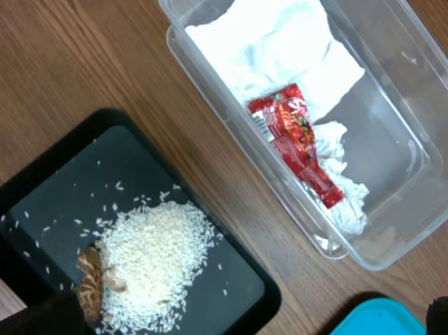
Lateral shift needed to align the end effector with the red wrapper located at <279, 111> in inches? right by 0.9in
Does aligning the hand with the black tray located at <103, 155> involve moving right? nope
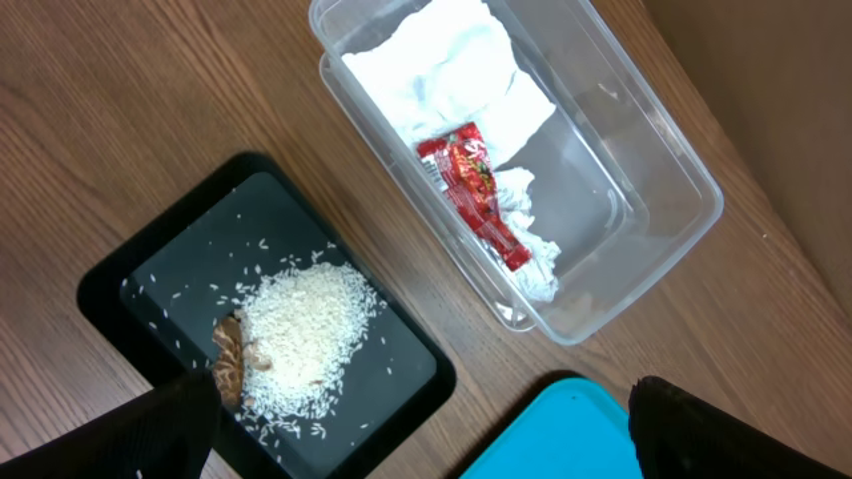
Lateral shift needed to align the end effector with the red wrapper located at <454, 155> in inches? right by 0.9in
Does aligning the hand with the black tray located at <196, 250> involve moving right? nope
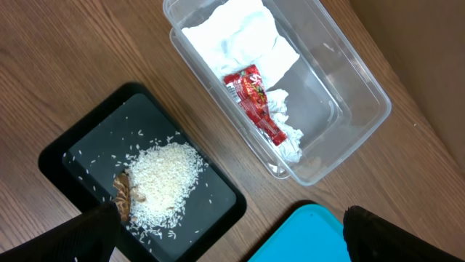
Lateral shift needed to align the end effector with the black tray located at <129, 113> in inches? left by 6.7in
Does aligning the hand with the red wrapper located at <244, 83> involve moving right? yep
